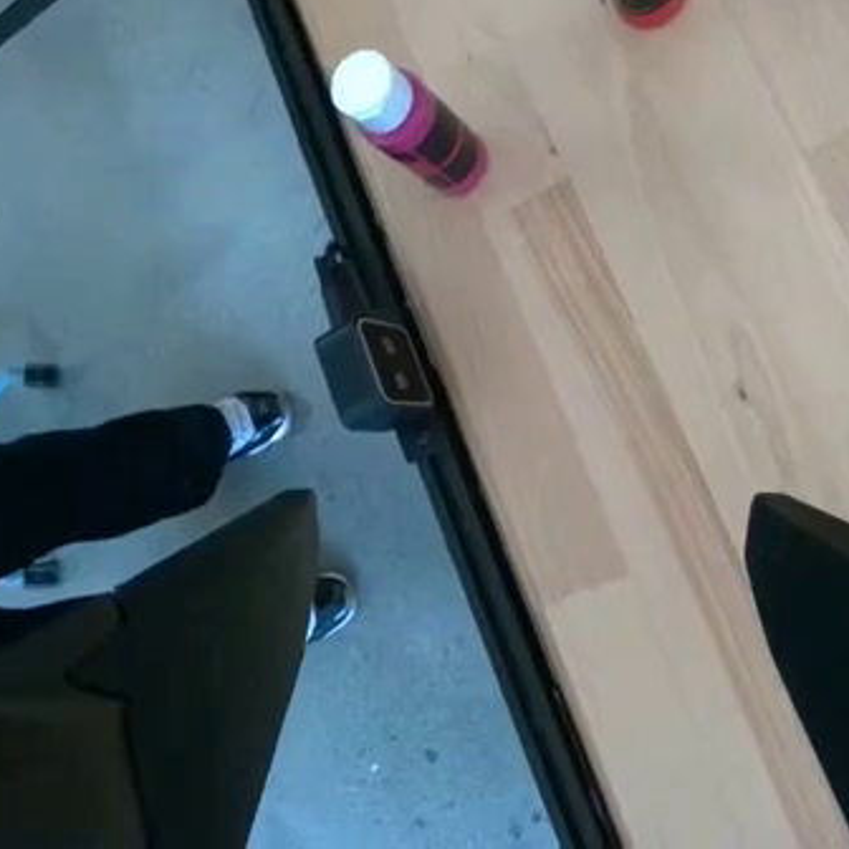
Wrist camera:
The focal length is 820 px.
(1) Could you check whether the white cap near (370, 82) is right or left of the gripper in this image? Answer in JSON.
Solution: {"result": "left"}
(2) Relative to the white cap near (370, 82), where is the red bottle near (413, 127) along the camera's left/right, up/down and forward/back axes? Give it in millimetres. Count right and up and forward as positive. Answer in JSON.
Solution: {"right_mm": 16, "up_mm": -12, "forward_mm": 19}
